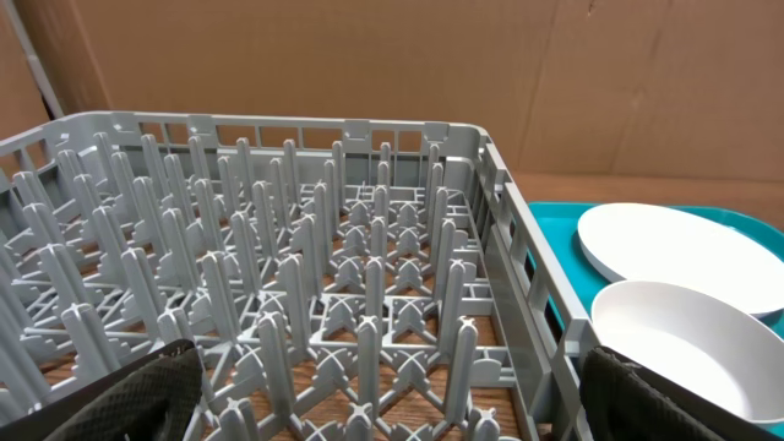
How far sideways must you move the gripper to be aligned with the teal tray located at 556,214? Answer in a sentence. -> Relative to the jaws, the side-to-side position of the teal tray is 7.8 inches right.
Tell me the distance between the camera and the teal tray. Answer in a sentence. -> Looking through the camera, the teal tray is about 18.9 inches away.
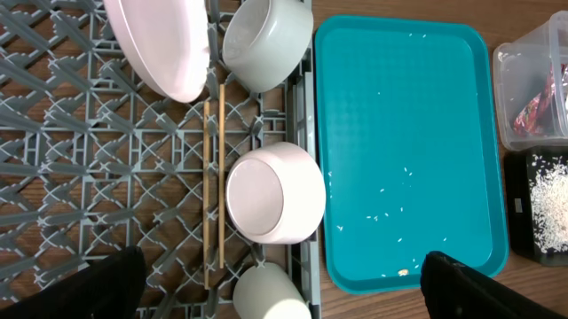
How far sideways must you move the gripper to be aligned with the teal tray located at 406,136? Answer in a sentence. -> Relative to the jaws, the side-to-side position of the teal tray is 7.5 inches right.
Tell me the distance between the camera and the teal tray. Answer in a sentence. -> Looking through the camera, the teal tray is about 17.8 inches away.
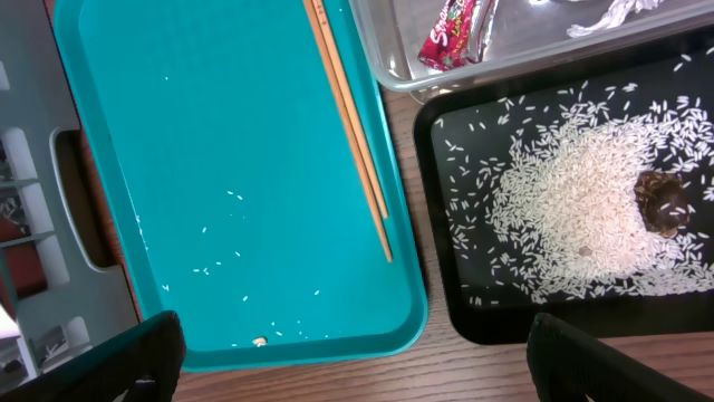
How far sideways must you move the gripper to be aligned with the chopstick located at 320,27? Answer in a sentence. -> Relative to the jaws, the side-to-side position of the chopstick located at 320,27 is 1.1 inches left.
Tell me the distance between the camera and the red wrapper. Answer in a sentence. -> Looking through the camera, the red wrapper is about 10.4 inches away.
